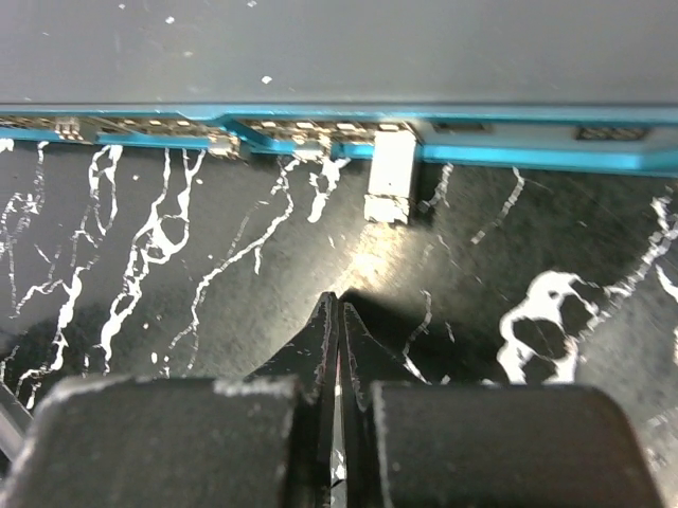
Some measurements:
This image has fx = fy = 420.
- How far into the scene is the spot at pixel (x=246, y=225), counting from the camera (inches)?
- 7 inches
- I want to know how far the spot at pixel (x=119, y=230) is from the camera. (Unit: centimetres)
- 20 centimetres
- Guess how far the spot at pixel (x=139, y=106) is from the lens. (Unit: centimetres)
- 14 centimetres
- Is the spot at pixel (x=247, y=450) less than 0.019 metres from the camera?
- no
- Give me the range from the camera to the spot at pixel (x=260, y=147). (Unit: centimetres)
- 16 centimetres
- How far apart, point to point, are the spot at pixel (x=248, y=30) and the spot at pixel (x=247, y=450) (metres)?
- 0.12 metres
